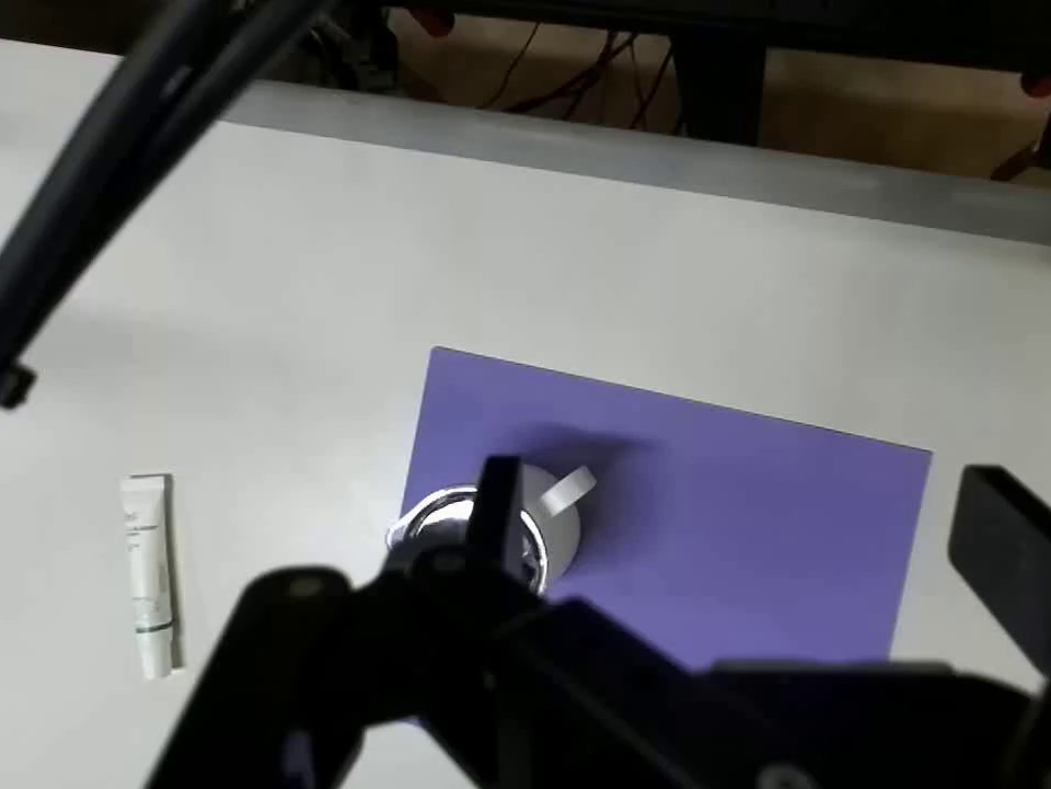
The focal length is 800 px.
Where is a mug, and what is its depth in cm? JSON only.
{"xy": [565, 537], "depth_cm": 48.0}
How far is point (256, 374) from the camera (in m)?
0.561
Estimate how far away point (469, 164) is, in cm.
53.0
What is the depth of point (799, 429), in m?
0.501
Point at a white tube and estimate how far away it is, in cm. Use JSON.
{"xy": [148, 575], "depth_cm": 56.7}
